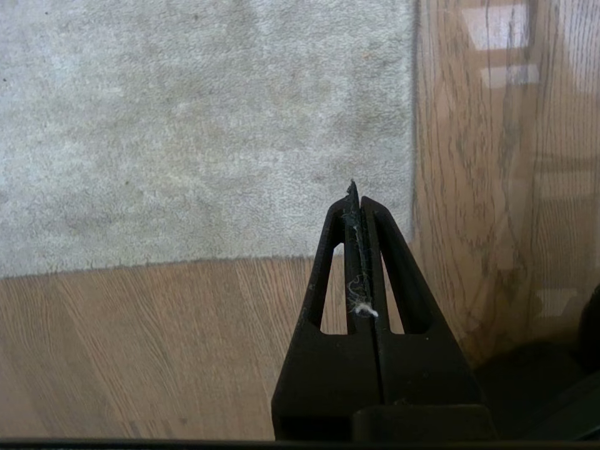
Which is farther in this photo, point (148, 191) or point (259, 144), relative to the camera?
point (148, 191)

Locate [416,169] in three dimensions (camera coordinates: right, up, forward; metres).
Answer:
(0.133, 0.064, 0.456)

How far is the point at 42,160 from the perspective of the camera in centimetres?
48.6

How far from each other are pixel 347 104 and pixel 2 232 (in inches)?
18.18

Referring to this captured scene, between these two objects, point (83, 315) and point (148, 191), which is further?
point (83, 315)

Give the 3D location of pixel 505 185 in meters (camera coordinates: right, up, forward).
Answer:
(0.237, 0.046, 0.452)

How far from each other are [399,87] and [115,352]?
529 mm

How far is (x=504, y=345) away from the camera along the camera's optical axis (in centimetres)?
53.9

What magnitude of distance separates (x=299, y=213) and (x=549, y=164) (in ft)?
0.943

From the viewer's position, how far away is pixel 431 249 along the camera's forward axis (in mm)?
493

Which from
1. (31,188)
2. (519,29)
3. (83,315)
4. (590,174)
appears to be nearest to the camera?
(519,29)

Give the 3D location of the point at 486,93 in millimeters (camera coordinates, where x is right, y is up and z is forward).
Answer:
(197, 139, 417)

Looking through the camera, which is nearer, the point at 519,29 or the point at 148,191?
the point at 519,29

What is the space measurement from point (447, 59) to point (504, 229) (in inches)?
8.24

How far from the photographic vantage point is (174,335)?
0.580 meters

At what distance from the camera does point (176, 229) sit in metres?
0.500

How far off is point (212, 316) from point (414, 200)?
31.0cm

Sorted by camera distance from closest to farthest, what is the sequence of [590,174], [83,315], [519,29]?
[519,29] < [590,174] < [83,315]

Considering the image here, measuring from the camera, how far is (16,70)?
447 millimetres

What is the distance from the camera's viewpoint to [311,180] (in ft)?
1.481

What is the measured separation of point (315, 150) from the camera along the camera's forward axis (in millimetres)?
440

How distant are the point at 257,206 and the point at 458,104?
248 millimetres

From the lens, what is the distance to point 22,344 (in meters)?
0.614
